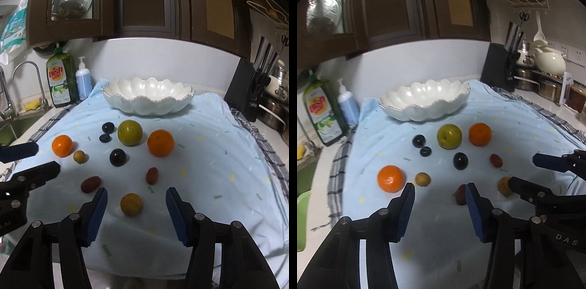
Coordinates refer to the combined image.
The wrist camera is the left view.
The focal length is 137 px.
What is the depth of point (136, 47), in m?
0.414
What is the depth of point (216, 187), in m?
0.179
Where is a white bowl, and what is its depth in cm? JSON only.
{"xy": [148, 100], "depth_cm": 28.2}
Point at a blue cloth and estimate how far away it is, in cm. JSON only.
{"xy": [213, 160], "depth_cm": 22.3}
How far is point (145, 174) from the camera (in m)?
0.207
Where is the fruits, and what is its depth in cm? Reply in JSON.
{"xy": [130, 133], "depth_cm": 23.9}
